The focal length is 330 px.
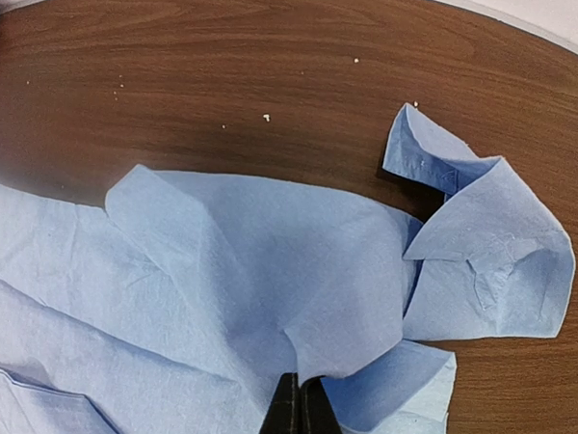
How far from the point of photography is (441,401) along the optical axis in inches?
6.93

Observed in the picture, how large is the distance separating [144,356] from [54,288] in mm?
93

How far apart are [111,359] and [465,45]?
0.387 m

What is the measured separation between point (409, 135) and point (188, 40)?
20.1 cm

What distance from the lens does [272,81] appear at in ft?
0.769

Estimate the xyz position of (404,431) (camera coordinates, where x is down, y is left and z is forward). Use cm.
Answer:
(14.0, -7.4, 17.2)

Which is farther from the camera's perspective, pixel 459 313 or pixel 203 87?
pixel 203 87

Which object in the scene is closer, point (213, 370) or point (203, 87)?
point (213, 370)

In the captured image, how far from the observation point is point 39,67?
258 mm

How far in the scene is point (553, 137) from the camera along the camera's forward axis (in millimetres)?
217

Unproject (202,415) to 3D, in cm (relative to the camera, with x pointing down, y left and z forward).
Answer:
(13.4, 5.9, 18.8)

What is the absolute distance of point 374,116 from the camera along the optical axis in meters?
0.226

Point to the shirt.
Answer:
(221, 273)

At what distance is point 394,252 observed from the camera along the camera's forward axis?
0.603ft

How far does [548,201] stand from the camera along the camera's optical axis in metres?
0.207

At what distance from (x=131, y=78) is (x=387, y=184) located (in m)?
0.228

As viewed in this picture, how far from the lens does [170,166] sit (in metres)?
0.227
